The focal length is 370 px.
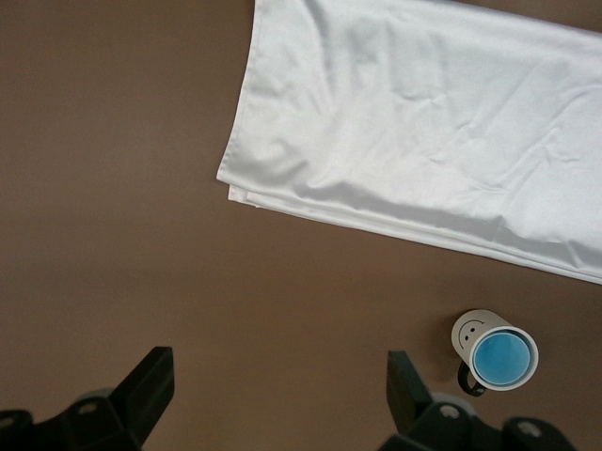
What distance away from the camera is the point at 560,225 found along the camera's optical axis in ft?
1.824

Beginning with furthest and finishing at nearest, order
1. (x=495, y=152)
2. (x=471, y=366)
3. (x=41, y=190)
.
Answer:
1. (x=41, y=190)
2. (x=495, y=152)
3. (x=471, y=366)

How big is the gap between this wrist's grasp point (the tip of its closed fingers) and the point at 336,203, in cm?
41.6

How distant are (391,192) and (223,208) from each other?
26.4 centimetres

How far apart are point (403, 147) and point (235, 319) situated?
383 millimetres

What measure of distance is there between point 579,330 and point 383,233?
35.4 centimetres

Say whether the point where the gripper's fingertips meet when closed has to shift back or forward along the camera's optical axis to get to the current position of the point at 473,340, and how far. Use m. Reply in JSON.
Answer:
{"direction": "forward", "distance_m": 0.340}

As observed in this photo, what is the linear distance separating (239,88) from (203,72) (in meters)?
0.060

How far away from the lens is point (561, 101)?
0.537 meters

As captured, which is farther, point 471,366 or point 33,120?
point 33,120

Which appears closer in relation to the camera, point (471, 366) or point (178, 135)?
point (471, 366)

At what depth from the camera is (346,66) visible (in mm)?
543

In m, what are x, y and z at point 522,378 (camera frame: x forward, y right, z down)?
(0.503, 0.304, 0.207)

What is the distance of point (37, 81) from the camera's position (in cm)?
56.7

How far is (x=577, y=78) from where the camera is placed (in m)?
0.532

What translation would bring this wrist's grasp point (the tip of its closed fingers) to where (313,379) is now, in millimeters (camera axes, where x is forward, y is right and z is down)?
(441, 27, 187)

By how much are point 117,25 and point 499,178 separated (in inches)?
24.77

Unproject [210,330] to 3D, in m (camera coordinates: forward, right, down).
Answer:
(0.604, -0.155, 0.167)

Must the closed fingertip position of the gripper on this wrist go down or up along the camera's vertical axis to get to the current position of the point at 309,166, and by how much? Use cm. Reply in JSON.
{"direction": "up", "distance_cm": 15.9}

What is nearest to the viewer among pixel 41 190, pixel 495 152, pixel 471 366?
pixel 471 366

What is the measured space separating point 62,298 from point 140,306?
0.135 meters

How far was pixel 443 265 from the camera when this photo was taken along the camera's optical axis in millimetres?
573

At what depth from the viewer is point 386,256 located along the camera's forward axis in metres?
0.575

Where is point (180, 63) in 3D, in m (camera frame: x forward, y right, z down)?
(0.555, -0.190, -0.255)

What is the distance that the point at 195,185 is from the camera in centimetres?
57.6

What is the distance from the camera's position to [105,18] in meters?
0.552

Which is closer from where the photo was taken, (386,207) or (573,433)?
(386,207)
